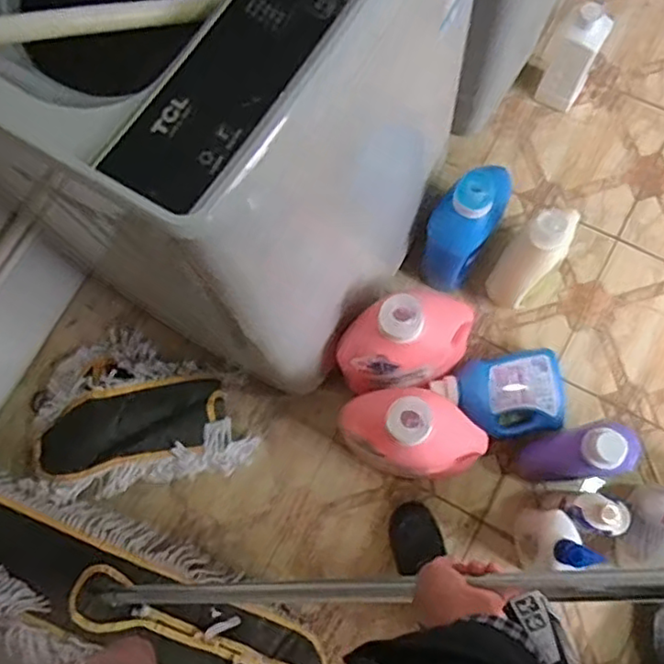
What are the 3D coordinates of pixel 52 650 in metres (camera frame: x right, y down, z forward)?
(-0.406, 0.464, 0.955)

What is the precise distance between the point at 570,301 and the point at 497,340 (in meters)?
0.164

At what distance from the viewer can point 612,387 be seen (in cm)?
117.7

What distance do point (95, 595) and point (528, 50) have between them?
1.246 meters

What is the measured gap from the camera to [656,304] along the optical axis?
4.009 feet

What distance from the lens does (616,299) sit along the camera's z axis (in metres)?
1.231

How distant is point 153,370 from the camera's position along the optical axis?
119.3 centimetres

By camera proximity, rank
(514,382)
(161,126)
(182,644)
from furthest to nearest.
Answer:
(514,382) > (182,644) > (161,126)

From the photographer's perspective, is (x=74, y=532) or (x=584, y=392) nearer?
(x=74, y=532)

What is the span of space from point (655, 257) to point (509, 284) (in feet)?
0.940

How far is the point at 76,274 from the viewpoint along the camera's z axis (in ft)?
4.138

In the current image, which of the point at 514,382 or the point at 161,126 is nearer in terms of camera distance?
the point at 161,126

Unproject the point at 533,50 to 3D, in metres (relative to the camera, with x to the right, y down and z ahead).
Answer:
(0.397, -0.555, 1.296)

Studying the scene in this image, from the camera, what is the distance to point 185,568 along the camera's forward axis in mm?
1063

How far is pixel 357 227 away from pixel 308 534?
0.541 metres

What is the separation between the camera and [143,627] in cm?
100.3

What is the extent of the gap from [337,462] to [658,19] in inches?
43.18

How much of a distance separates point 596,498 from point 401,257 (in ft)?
1.714

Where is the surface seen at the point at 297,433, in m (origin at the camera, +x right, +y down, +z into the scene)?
(-0.063, 0.185, 1.198)

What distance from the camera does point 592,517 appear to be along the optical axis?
37.30 inches

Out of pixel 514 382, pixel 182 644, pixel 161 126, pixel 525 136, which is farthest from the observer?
pixel 525 136

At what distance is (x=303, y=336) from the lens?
43.89 inches

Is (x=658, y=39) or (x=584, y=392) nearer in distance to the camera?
(x=584, y=392)
